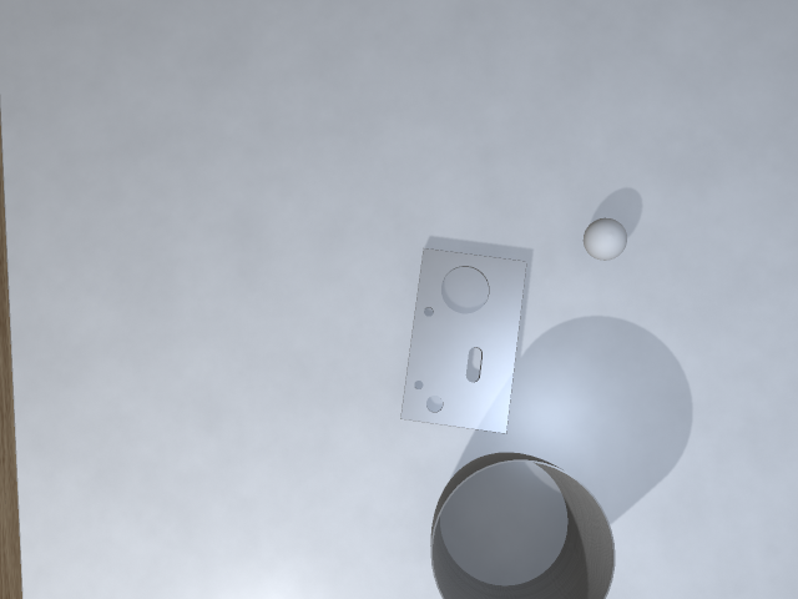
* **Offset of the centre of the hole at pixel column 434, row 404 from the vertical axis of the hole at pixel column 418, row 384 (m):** 0.023 m
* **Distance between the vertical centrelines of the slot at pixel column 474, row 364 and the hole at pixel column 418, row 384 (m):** 0.055 m
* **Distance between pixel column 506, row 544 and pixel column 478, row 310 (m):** 0.219 m
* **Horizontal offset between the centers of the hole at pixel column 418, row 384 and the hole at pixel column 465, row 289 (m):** 0.100 m
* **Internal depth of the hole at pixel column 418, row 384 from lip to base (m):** 0.009 m
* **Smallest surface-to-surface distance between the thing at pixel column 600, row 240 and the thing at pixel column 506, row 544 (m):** 0.193 m
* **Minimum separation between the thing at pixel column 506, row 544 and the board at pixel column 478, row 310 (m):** 0.017 m
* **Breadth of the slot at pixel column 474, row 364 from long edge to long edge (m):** 0.013 m
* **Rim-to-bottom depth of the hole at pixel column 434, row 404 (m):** 0.009 m
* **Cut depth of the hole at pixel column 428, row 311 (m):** 0.006 m
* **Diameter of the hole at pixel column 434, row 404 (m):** 0.016 m
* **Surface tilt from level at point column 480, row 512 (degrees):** 0 deg
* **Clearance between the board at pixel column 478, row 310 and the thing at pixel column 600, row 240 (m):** 0.055 m
